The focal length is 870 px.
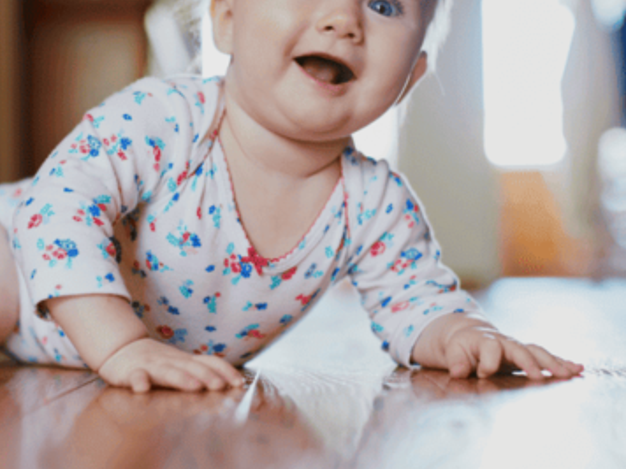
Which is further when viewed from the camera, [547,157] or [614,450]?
[547,157]

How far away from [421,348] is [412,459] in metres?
0.40

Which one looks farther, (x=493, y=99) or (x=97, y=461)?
(x=493, y=99)

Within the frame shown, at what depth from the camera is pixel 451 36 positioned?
4.11 metres

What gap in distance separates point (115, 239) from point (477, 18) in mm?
3591

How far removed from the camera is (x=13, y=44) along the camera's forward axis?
2228 millimetres

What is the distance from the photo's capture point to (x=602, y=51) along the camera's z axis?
5207mm

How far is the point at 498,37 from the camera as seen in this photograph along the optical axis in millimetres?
5843

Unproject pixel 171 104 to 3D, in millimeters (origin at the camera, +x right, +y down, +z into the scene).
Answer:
(-129, -119, 784)

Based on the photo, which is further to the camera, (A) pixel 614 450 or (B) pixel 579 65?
(B) pixel 579 65

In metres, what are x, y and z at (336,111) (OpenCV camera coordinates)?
(0.02, -0.10, 0.72)

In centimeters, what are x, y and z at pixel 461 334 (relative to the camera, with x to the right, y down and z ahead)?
(12, 8, 74)

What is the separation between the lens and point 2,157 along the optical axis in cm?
221

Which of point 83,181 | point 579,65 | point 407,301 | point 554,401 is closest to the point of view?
point 554,401

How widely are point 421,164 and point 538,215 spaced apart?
1.91 metres

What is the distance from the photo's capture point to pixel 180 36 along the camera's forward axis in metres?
2.87

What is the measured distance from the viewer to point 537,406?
21.8 inches

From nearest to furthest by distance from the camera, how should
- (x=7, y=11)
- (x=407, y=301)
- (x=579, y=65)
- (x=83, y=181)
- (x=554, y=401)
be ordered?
(x=554, y=401), (x=83, y=181), (x=407, y=301), (x=7, y=11), (x=579, y=65)

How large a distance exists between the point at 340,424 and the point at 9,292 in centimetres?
43

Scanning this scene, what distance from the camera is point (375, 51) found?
0.71m

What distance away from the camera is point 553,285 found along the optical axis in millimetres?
3424

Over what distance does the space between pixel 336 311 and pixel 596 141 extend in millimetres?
3701

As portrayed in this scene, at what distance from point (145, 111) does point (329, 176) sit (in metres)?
0.19
